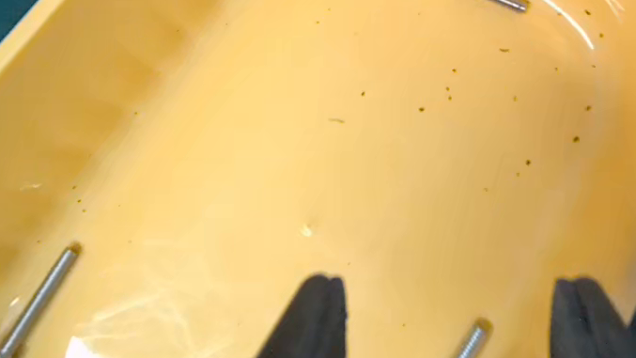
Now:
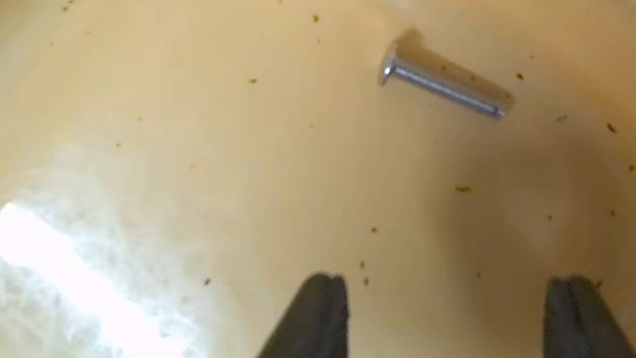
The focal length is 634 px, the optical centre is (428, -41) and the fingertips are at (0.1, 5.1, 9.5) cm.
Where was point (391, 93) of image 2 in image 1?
out of view
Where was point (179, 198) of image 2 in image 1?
[349, 51]
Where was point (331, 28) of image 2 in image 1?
out of view
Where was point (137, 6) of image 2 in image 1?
out of view
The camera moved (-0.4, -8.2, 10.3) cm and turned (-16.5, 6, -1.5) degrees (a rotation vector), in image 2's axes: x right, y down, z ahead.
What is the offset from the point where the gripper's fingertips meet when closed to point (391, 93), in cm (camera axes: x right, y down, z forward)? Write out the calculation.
Same point in image 1: out of view, so can't triangulate
Depth ≈ 13.5 cm
Right of the camera ≈ -0.8 cm
Down from the camera ≈ 2.7 cm
From the fingertips = (right, down, depth) - fingertips = (-0.8, 2.7, 13.5) - (0.1, 5.1, 9.5) = (-0.9, -2.4, 4.0) cm
Between the fingers? no
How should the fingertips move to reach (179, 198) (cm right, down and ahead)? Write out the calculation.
Same point in image 1: (349, 51)
Lens distortion: small
With the camera's turn undone = (349, 51) rotated by (16.5, -6, 1.5) degrees = (280, -136)
Parallax in y = -136 - 198 = -334 px
Pixels from centre = -136 - (-41) = -95 px
Depth = (focal length * move down - pixels from centre * move ahead) / parallax = (634 * (-8.2) - (-95) * 10.3) / (-334) = (-5198.8 - (-978.5)) / (-334) = -4220.3 / (-334) = 12.6 cm
Right of the camera ≈ -5.0 cm
Down from the camera ≈ 4.5 cm
From the fingertips = (right, down, depth) - fingertips = (-5.0, 4.5, 12.6) - (0.1, 5.1, 9.5) = (-5.1, -0.6, 3.1) cm
Between the fingers? no
